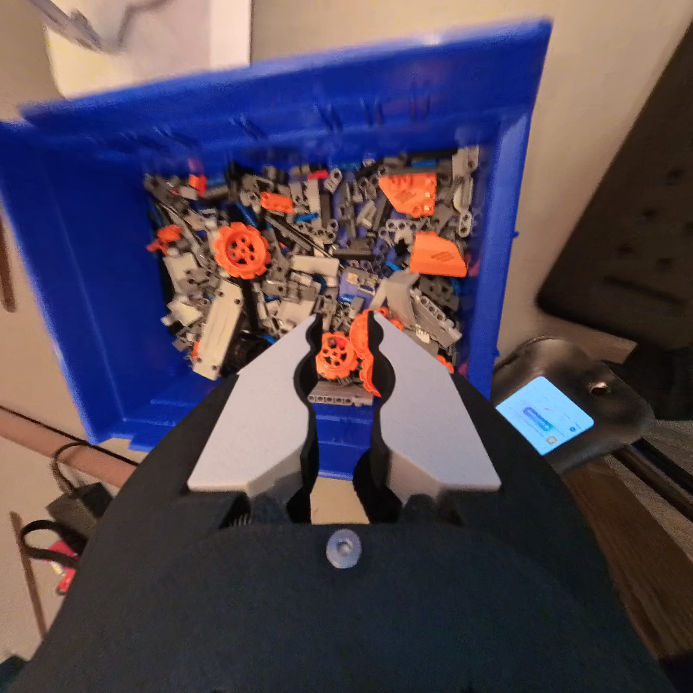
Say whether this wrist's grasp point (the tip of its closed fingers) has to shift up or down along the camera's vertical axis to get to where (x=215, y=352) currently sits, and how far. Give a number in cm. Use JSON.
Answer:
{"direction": "down", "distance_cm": 2.0}

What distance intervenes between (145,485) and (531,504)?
8.1cm

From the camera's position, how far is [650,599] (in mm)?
305

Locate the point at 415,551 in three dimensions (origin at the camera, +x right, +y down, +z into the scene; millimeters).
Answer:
(12, 34, 49)

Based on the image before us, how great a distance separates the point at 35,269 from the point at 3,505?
0.475 m

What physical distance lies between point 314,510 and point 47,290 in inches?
12.18

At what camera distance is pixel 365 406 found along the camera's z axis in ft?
0.793

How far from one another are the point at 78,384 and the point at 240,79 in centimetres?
22.1

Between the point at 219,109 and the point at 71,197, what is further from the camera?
the point at 71,197

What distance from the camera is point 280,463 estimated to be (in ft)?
0.219

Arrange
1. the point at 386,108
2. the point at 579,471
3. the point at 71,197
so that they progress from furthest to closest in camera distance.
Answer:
the point at 579,471 → the point at 71,197 → the point at 386,108

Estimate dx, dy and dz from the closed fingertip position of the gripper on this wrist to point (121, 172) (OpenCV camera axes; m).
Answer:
(-0.175, -0.119, 0.074)

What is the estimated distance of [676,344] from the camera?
0.640ft

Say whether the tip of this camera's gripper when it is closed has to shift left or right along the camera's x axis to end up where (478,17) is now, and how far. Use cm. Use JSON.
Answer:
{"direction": "right", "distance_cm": 8.0}

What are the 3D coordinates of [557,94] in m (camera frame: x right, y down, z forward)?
(0.131, -0.157, 0.180)

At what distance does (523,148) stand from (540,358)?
0.139 m

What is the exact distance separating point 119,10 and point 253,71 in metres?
0.194

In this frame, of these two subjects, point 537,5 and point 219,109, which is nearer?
point 219,109

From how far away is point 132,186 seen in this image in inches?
9.24

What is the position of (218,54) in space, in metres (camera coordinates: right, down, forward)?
(-0.091, -0.208, 0.208)

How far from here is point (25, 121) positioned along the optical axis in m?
0.156

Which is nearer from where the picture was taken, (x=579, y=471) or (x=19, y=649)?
(x=579, y=471)

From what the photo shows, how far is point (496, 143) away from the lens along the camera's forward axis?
15.8cm

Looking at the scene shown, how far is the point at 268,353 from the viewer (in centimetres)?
10.4

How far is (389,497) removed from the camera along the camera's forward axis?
161 mm

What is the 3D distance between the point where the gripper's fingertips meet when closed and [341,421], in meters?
0.106

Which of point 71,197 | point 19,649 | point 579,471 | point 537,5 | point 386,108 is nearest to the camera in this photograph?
point 386,108
